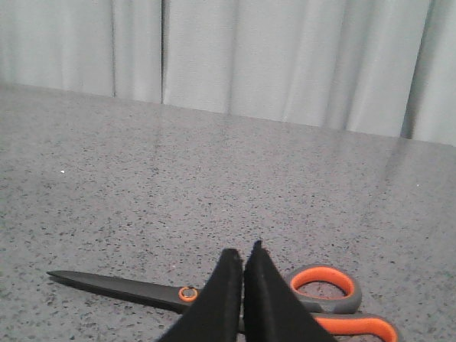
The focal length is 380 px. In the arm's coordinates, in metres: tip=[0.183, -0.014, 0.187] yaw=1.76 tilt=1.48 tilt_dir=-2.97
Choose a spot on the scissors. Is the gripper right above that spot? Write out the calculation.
Scissors: at (335, 314)
Spot straight below the gripper: below the picture
Gap right in the picture ≈ 0.070 m
Gap up in the picture ≈ 0.071 m
Picture right, in the arm's axes = (cos(yaw), sin(yaw)) = (cos(1.76), sin(1.76)) = (-0.188, 0.982)
Picture up, in the arm's axes = (-sin(yaw), cos(yaw)) = (-0.982, -0.188)
Move = gap right × picture right + gap up × picture up = 0.070 × (-0.188, 0.982) + 0.071 × (-0.982, -0.188) = (-0.083, 0.055) m
Goal = tip + move = (0.183, -0.014) + (-0.083, 0.055) = (0.100, 0.041) m
Distance to move = √((-0.083)² + 0.055²) = 0.100 m
Lined up (within 0.02 m)? 0.100 ≥ 0.02, so no
